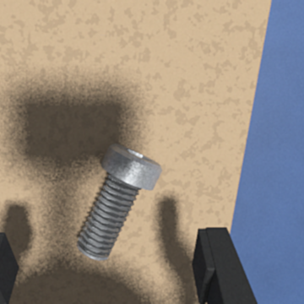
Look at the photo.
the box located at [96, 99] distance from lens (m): 0.14
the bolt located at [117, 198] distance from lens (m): 0.13
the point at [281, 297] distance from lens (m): 0.23
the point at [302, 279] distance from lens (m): 0.23
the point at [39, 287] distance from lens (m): 0.15
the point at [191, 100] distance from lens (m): 0.15
